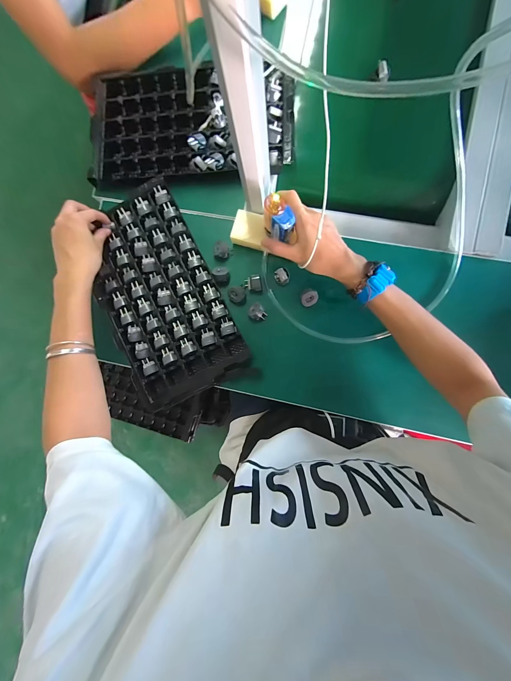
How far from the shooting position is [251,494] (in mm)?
261

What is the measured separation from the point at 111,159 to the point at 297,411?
593 mm

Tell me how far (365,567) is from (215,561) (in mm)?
114

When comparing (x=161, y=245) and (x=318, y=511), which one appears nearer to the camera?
(x=318, y=511)

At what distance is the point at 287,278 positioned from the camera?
443mm

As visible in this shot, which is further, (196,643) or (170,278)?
(170,278)

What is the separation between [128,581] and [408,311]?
1.346ft

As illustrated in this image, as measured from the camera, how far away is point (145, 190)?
0.457m

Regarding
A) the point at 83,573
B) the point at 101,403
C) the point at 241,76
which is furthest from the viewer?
the point at 101,403

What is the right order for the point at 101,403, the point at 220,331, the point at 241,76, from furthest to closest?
the point at 220,331 > the point at 101,403 > the point at 241,76

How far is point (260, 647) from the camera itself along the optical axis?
0.163m

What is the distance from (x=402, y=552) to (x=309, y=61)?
74.8cm

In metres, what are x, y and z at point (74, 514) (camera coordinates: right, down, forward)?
(-0.161, 0.155, 0.235)

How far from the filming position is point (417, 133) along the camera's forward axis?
0.450m

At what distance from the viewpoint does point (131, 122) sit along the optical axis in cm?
48.0

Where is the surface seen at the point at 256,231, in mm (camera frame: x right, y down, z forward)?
(1, -179, 432)

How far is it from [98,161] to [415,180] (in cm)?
57.7

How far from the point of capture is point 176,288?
17.93 inches

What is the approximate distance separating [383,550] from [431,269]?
0.415m

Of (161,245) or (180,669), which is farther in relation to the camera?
(161,245)

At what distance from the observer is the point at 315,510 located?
0.830 feet

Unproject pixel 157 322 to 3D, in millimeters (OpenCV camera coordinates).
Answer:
(-171, -32, 458)

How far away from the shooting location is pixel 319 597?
7.33 inches
